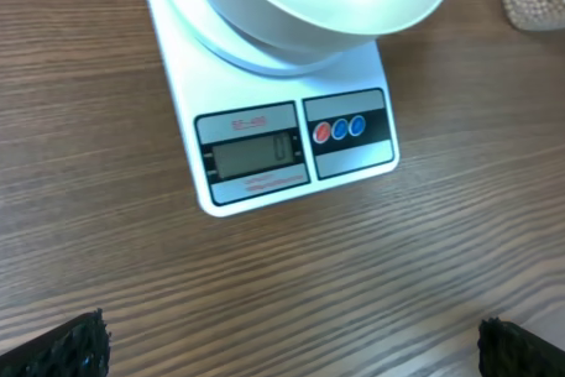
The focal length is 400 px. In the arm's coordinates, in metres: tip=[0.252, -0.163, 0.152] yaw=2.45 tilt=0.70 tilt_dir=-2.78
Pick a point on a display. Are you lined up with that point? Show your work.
Display: pixel (251, 156)
Going straight down, the gripper lands at: (197, 285)
Error right in the image ≈ 0.027 m
Error up in the image ≈ 0.080 m
Image right, in the arm's axes = (cos(yaw), sin(yaw)) = (cos(2.45), sin(2.45)) = (-0.770, 0.638)
Image up, in the arm's axes = (-sin(yaw), cos(yaw)) = (-0.638, -0.770)
Move = error right · image right + error up · image up = 0.027 · (-0.770, 0.638) + 0.080 · (-0.638, -0.770) = (-0.072, -0.044) m
New position = tip + move = (0.252, -0.163) + (-0.072, -0.044) = (0.180, -0.207) m
Length of the move = √((-0.072)² + (-0.044)²) = 0.084 m
Lined up (within 0.02 m)? 0.084 ≥ 0.02, so no
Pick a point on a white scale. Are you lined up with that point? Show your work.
White scale: pixel (284, 115)
Going straight down, the gripper lands at: (197, 285)
Error right in the image ≈ 0.048 m
Error up in the image ≈ 0.108 m
Image right, in the arm's axes = (cos(yaw), sin(yaw)) = (cos(2.45), sin(2.45)) = (-0.770, 0.638)
Image up, in the arm's axes = (-sin(yaw), cos(yaw)) = (-0.638, -0.770)
Move = error right · image right + error up · image up = 0.048 · (-0.770, 0.638) + 0.108 · (-0.638, -0.770) = (-0.106, -0.053) m
New position = tip + move = (0.252, -0.163) + (-0.106, -0.053) = (0.146, -0.216) m
Length of the move = √((-0.106)² + (-0.053)²) = 0.119 m
Lined up (within 0.02 m)? 0.119 ≥ 0.02, so no
